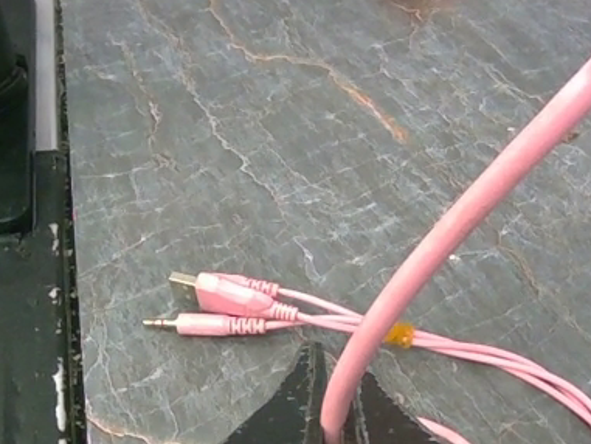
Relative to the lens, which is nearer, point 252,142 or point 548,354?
point 548,354

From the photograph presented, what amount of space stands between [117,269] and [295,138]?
117mm

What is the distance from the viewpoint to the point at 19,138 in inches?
12.52

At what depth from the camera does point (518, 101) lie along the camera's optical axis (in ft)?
1.27

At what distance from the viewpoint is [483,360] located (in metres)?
0.26

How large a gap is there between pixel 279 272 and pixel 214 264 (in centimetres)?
2.8

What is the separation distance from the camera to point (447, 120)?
14.52 inches

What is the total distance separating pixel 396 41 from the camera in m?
0.42

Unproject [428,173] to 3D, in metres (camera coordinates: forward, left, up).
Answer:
(0.338, -0.068, 0.024)

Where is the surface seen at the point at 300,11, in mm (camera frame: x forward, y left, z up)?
(435, -4, 131)

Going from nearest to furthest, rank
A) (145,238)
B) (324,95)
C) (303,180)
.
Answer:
(145,238) → (303,180) → (324,95)

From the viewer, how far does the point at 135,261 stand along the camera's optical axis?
287mm

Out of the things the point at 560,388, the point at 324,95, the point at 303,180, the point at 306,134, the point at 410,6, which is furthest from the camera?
the point at 410,6

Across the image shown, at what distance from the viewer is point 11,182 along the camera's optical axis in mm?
299

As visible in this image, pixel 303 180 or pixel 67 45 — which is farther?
pixel 67 45

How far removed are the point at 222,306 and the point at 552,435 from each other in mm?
134

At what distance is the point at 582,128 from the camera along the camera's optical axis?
374 millimetres

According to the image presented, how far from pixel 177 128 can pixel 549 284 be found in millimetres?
197

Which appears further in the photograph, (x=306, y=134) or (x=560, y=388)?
(x=306, y=134)

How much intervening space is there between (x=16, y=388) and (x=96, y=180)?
11.1 cm

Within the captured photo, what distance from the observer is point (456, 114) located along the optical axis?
374 millimetres

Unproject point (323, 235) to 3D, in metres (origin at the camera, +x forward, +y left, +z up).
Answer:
(0.304, -0.013, -0.006)

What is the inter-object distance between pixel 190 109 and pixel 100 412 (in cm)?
17.6
